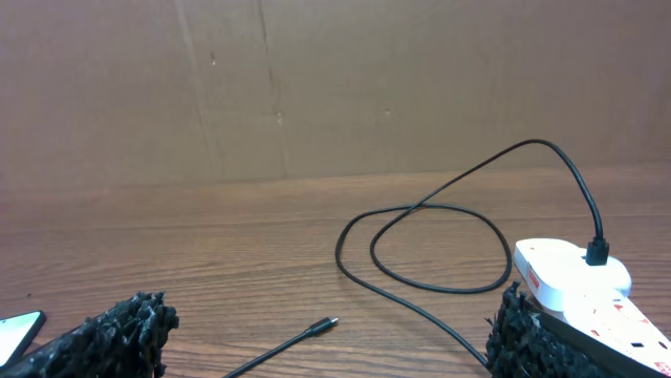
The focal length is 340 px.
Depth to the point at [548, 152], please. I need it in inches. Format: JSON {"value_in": 23.3}
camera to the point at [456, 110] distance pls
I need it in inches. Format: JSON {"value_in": 22.8}
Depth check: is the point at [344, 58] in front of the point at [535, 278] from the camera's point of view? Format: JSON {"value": false}
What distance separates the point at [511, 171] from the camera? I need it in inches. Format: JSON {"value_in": 23.5}
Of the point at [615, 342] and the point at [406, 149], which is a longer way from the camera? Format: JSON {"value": "point at [406, 149]"}
